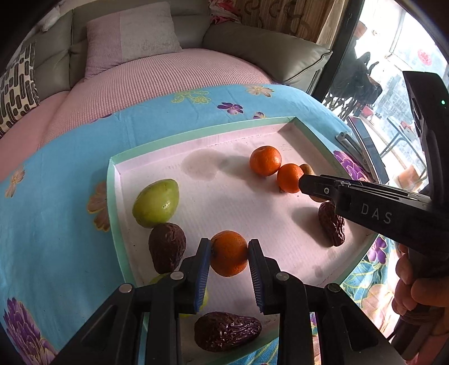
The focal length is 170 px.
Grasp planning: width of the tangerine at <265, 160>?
Around 0.036m.
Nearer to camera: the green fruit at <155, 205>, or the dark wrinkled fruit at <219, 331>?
The dark wrinkled fruit.
